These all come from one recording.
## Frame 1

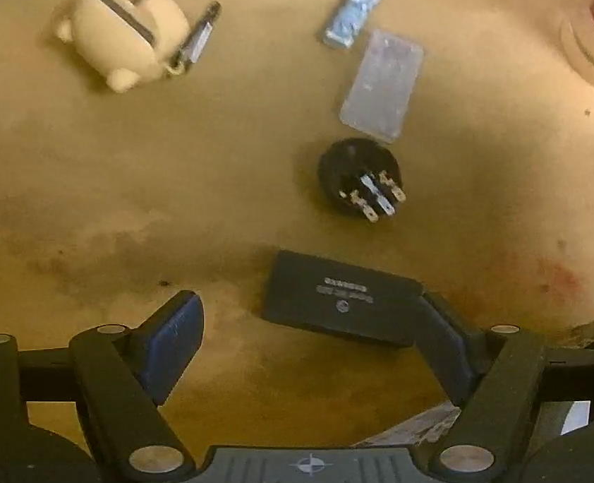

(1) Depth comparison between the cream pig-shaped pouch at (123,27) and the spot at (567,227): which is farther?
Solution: The spot at (567,227)
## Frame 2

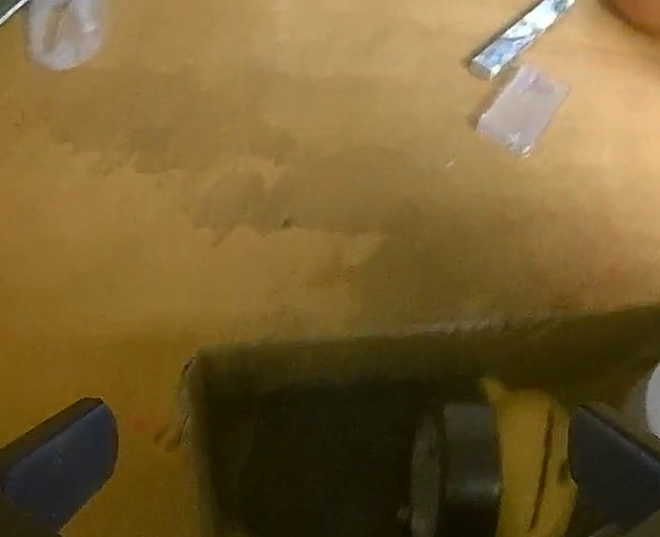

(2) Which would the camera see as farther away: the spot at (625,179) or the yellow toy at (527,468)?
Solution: The spot at (625,179)
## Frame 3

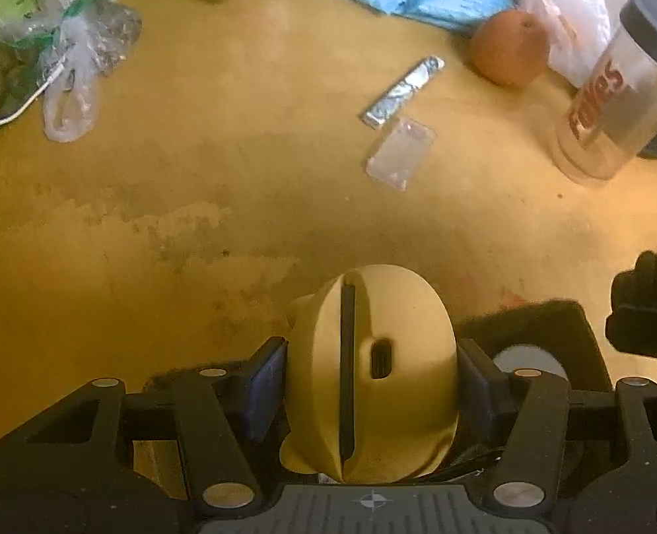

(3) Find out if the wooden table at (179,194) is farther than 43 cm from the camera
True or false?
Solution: False
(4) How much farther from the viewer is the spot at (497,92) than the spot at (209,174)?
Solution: Approximately 9.1 cm
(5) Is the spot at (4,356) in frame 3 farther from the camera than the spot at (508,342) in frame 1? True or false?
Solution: True
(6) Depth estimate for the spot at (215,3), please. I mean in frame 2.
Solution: Approximately 41.7 cm
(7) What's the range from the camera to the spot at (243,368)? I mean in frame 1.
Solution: Approximately 23.0 cm
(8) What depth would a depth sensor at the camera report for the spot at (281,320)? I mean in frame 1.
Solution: Approximately 22.7 cm
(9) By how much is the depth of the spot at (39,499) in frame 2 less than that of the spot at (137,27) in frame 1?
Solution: 12.7 cm
